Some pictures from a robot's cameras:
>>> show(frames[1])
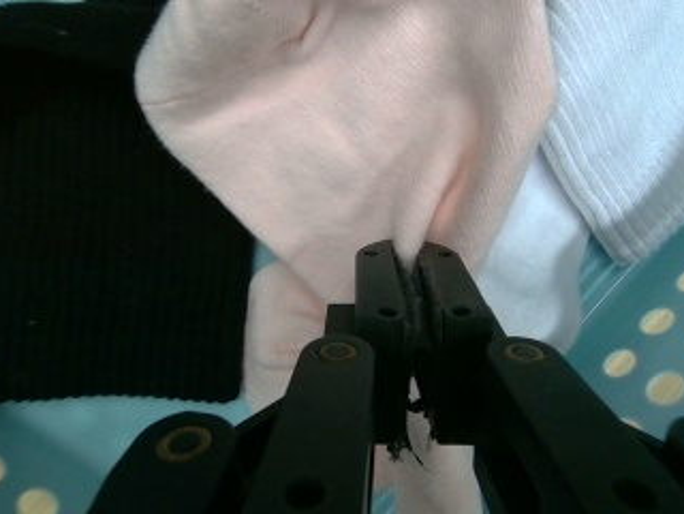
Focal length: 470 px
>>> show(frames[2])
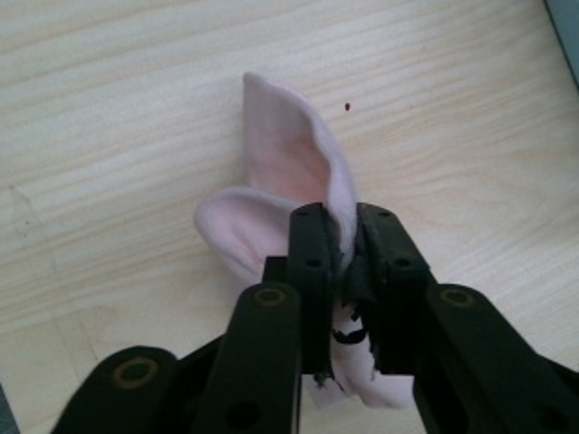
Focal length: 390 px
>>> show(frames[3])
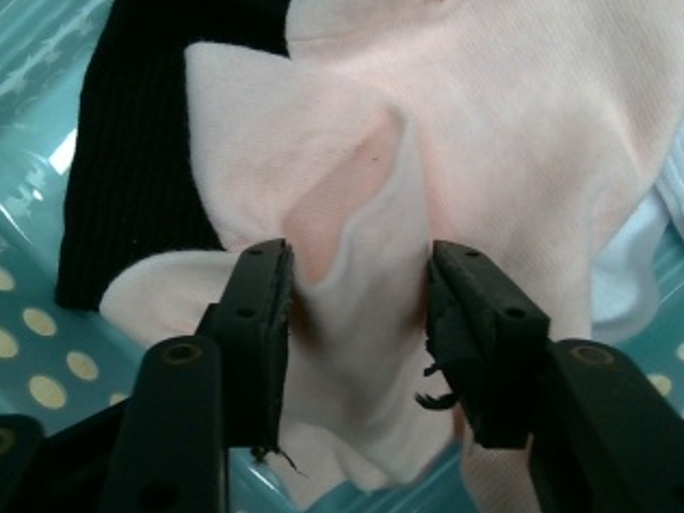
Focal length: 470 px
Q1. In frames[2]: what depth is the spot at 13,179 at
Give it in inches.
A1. 6.4

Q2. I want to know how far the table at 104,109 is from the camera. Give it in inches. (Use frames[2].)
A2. 6.5

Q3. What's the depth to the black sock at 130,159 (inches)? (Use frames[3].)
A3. 4.9

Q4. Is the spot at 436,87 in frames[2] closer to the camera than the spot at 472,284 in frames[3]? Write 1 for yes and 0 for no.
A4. 0

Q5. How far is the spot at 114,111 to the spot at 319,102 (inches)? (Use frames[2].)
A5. 3.4

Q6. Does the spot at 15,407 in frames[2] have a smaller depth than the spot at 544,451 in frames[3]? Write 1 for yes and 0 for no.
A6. 0

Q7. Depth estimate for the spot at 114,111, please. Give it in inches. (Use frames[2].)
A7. 6.5

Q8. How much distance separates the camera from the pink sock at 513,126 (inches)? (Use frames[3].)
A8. 4.2

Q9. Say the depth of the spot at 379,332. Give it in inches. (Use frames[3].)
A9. 3.7

